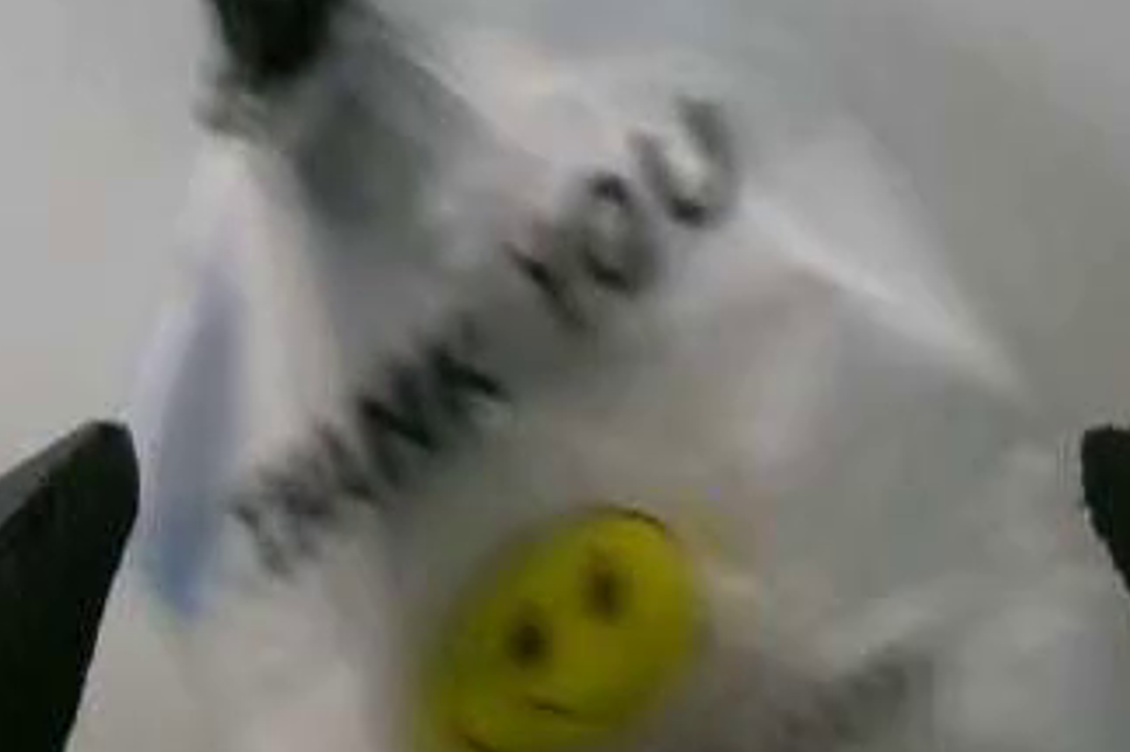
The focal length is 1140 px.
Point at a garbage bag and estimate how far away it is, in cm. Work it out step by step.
Location: (599, 641)
Edge pixels: (191, 677), (963, 288)
Apparent size = √((963 − 191)² + (677 − 288)²) = 864 px
Physical size ≈ 32.9 cm
Distance from the camera = focal length × physical size / apparent size = 1140 × 32.9 / 864 = 43.4 cm
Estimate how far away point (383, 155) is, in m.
0.411
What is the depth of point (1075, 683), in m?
0.306
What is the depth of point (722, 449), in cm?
36.2
